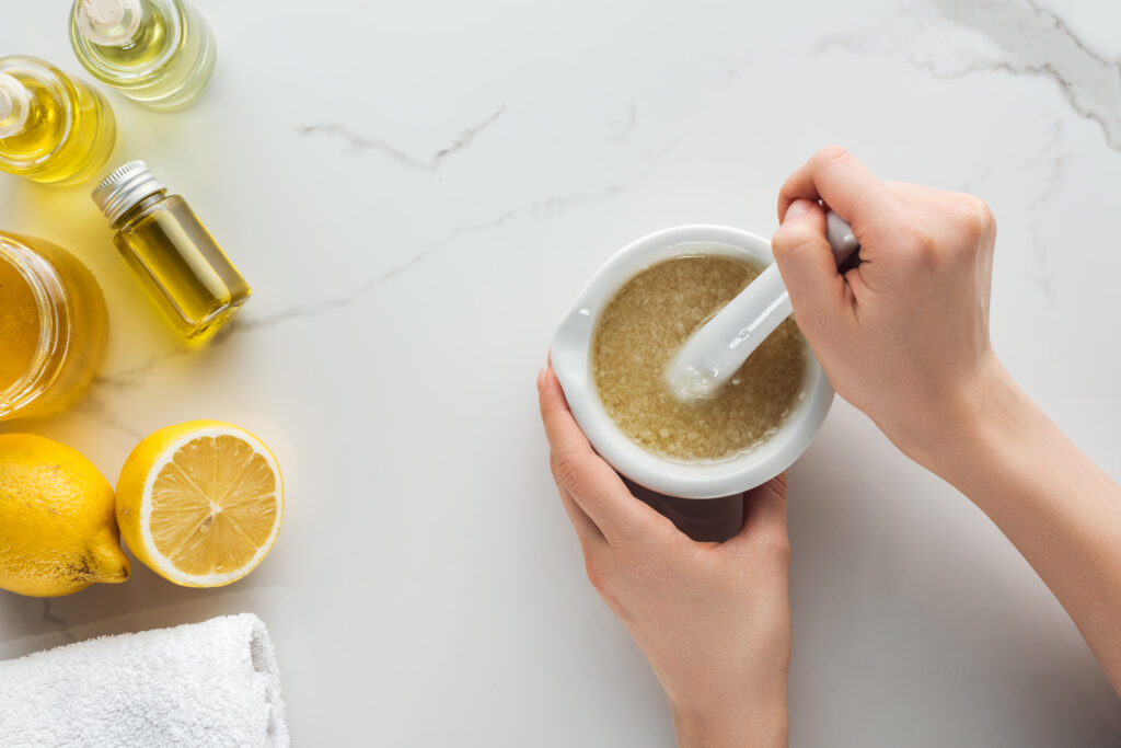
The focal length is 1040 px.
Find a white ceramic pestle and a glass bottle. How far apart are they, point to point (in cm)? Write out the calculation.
White ceramic pestle: pixel (742, 325), depth ≈ 34.8 cm
Glass bottle: pixel (171, 251), depth ≈ 39.7 cm
Gap across the image ≈ 21.1 cm
Depth gap = 39.7 - 34.8 = 4.9 cm
Distance = √(gap across the image² + depth gap²) = √(21.1² + 4.9²) = 21.7 cm
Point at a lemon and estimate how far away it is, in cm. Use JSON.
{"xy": [200, 503], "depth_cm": 39.0}
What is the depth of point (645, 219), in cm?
42.0
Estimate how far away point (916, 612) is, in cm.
41.8
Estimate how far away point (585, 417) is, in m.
0.37
